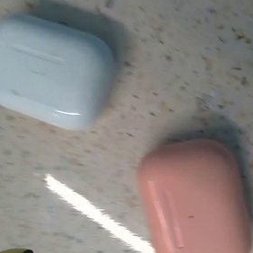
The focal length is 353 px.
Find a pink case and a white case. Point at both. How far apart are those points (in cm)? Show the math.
Pink case: at (195, 205), depth ≈ 14.7 cm
White case: at (49, 72), depth ≈ 15.2 cm
Offset across the image ≈ 8.4 cm
Depth offset = 15.2 − 14.7 = 0.5 cm
Distance = √(offset across the image² + depth offset²) = √(8.4² + 0.5²) = 8.4 cm
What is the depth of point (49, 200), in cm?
18.4
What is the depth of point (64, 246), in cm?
18.6
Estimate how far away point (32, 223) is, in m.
0.188
